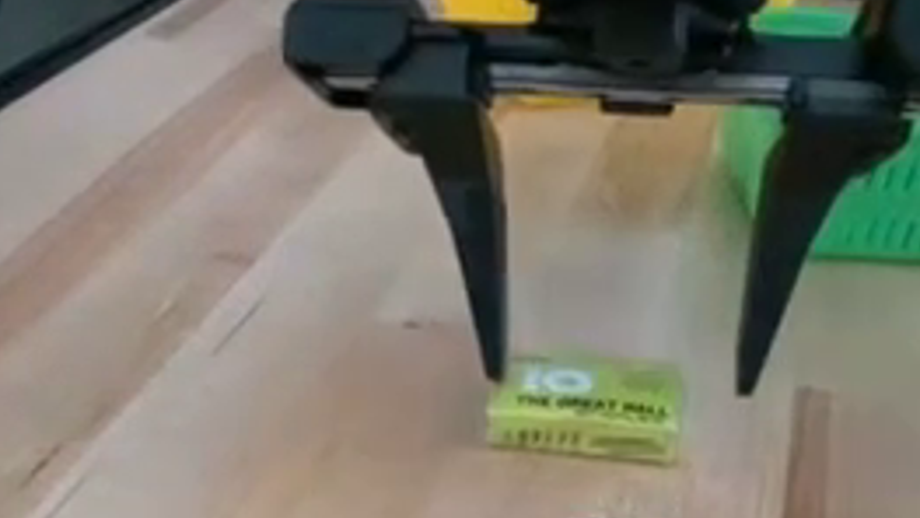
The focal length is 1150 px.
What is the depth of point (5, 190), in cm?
39.9
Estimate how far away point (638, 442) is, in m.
0.308
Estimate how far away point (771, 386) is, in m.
0.345
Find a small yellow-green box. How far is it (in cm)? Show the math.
Position in the image: (578, 404)
Endpoints: (492, 396), (680, 416)
Size in the image = √((680 - 492)² + (416 - 396)²) = 189 px
True size ≈ 5.1 cm
Distance = focal length × true size / size in the image = 1150 × 5.1 / 189 = 31.0 cm
